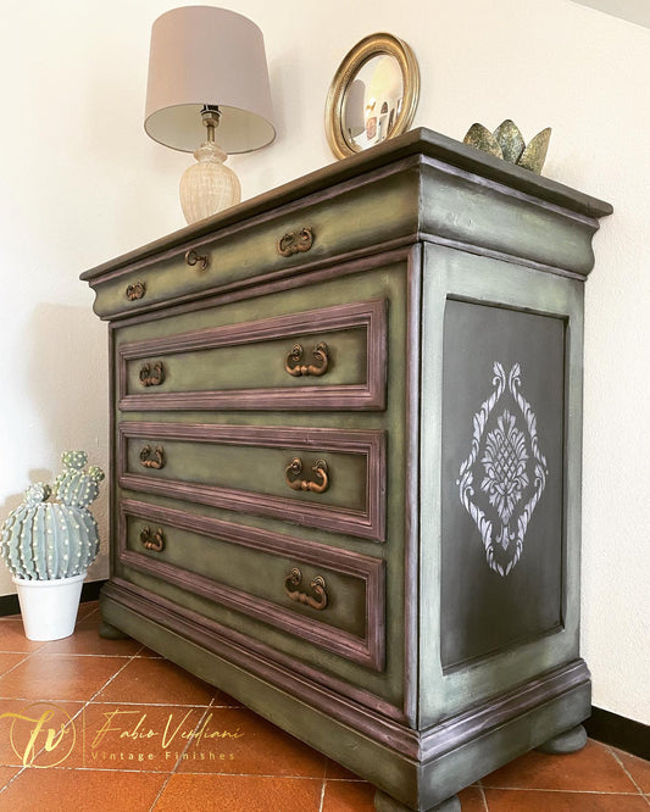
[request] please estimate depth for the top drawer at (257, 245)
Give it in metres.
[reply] Maybe 1.744 m.
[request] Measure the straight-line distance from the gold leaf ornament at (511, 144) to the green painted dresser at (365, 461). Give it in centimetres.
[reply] Estimated: 61.9 cm.
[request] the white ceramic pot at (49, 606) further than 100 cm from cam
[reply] Yep
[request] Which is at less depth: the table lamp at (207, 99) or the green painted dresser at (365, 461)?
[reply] The green painted dresser is closer to the camera.
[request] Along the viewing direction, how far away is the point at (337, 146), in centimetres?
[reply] It's about 229.0 cm away.
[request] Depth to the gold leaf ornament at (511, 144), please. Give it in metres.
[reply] Its depth is about 1.664 m.
